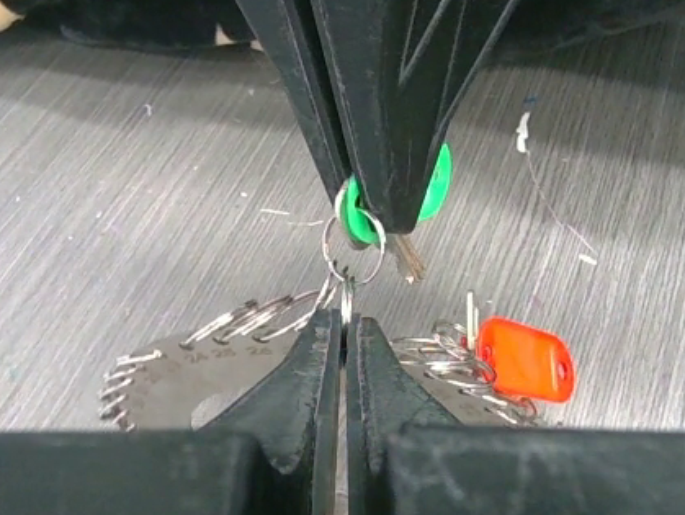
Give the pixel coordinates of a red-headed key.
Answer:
(527,358)

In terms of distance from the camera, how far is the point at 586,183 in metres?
0.342

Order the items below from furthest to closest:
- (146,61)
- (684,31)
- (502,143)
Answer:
(146,61), (684,31), (502,143)

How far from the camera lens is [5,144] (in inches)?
17.36

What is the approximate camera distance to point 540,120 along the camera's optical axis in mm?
372

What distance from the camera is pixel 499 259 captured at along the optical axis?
0.326m

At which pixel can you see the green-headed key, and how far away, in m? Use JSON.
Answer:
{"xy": [435, 185], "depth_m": 0.157}

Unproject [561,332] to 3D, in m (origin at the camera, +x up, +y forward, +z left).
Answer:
(-0.035, 0.299, -0.103)

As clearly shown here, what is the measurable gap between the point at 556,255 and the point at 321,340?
0.231 m

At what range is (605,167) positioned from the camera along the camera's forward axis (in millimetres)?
346

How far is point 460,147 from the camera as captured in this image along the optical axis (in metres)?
0.370

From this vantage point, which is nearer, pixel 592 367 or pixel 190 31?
pixel 592 367

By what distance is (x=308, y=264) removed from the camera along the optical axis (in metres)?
0.345

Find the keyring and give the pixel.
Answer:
(177, 370)

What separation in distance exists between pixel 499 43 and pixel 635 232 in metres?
0.134

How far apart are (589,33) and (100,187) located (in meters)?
0.302

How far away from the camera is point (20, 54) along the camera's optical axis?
0.496 meters

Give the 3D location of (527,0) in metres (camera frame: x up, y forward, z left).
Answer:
(0.136, 0.336, -0.098)

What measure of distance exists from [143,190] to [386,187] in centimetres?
29.0

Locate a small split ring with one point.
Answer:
(353, 247)

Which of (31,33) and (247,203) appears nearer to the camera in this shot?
(247,203)
